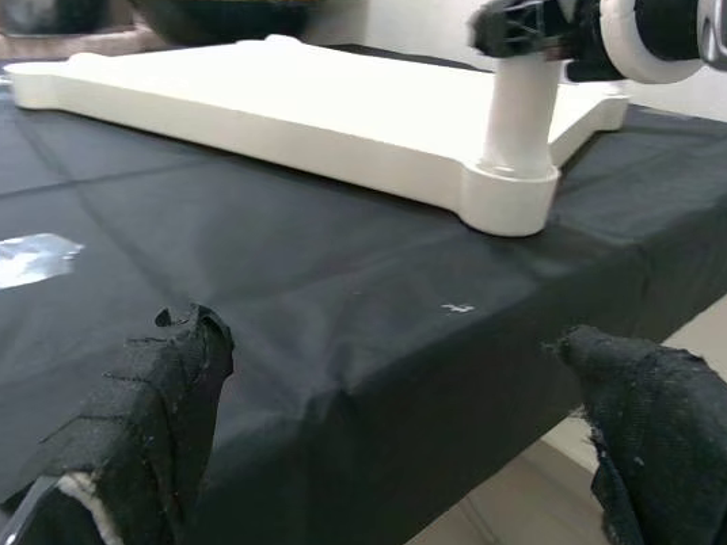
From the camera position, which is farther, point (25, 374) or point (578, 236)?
point (578, 236)

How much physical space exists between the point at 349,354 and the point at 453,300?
63mm

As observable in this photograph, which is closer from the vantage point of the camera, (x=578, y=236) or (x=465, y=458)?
(x=465, y=458)

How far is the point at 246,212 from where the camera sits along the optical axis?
335mm

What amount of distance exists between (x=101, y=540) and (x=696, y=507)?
0.071m

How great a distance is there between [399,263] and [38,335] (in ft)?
0.537

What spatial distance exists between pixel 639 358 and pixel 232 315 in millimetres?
180

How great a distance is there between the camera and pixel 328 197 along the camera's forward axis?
359mm

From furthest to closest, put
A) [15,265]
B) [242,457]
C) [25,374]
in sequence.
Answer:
[15,265] > [25,374] > [242,457]

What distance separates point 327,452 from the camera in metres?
0.186

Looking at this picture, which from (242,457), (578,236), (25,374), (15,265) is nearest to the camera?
(242,457)

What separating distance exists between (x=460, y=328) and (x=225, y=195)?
19.5cm

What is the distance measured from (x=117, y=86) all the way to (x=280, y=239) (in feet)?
0.884

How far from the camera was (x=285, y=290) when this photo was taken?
25.4 cm

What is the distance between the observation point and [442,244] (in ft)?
0.997

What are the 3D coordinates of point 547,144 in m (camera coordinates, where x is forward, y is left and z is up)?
(0.304, -0.102, 0.072)

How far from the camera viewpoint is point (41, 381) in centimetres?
19.3

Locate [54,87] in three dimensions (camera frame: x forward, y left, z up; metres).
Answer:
(0.500, 0.282, 0.170)

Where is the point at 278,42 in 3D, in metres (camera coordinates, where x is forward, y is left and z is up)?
(0.672, 0.105, 0.283)

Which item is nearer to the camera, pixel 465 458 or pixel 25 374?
pixel 25 374

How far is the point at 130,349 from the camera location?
0.082 metres

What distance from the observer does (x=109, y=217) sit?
31.8cm

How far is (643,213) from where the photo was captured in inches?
14.04
